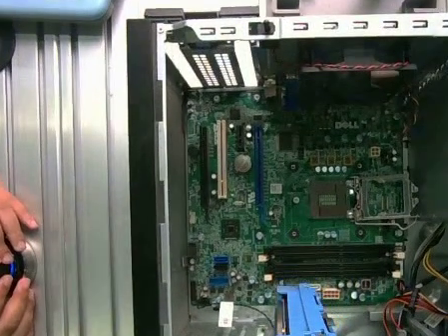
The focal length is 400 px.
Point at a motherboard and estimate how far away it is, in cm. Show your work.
Pixel: (301, 195)
Edge pixels: (188, 198), (414, 198)
Apparent size = 414 − 188 = 226 px
Actual size ≈ 24.7 cm
Distance from the camera = focal length × actual size / apparent size = 400 × 24.7 / 226 = 43.7 cm
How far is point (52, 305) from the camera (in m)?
0.47
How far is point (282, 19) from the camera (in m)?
0.29
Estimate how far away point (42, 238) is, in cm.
46.5
